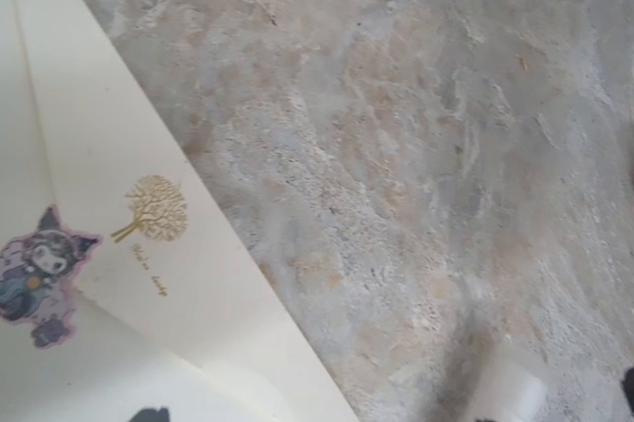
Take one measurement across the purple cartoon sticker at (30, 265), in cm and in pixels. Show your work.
True span: about 2.7 cm
Edge pixels: (4, 246), (73, 296)
Span in the image = sqrt((73 - 4)^2 + (296 - 246)^2) = 85 px
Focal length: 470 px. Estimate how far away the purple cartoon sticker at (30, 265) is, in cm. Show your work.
Depth = focal length * true span / span in the image = 470 * 2.7 / 85 = 14.9 cm
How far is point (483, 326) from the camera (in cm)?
24.4
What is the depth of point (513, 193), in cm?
27.7
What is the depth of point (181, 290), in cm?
17.8
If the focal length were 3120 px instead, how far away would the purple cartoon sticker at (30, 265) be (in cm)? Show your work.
Depth = focal length * true span / span in the image = 3120 * 2.7 / 85 = 99.1 cm
